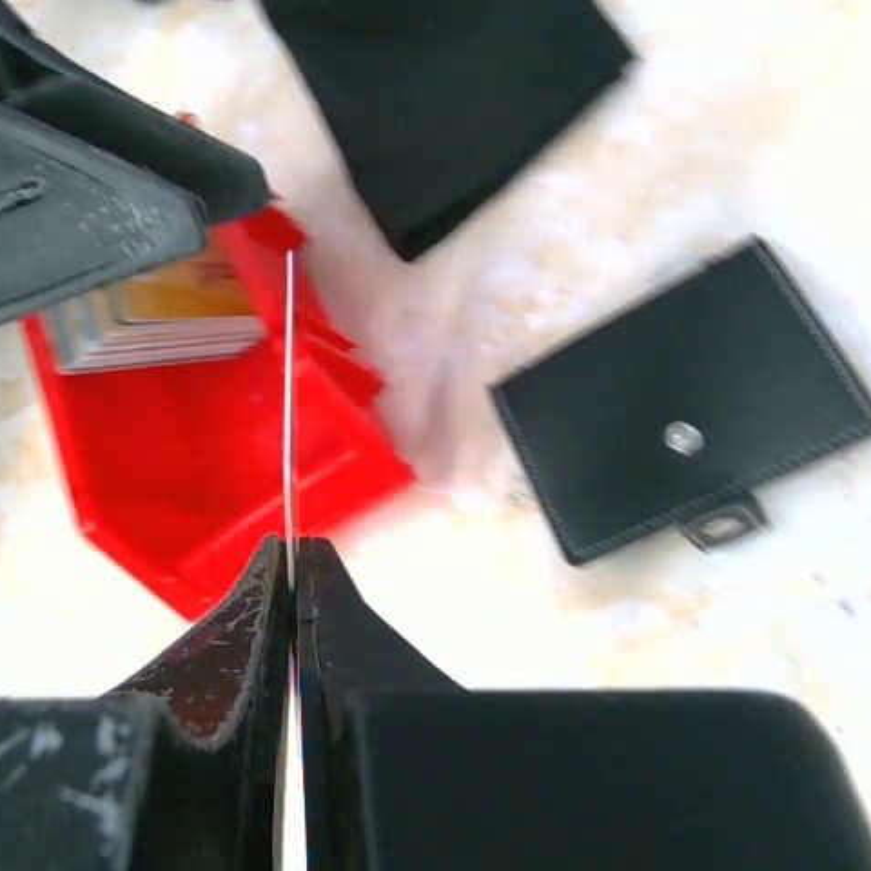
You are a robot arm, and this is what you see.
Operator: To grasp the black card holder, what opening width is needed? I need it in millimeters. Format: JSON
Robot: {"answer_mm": 104}
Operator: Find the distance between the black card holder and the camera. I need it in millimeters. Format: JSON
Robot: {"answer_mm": 259}
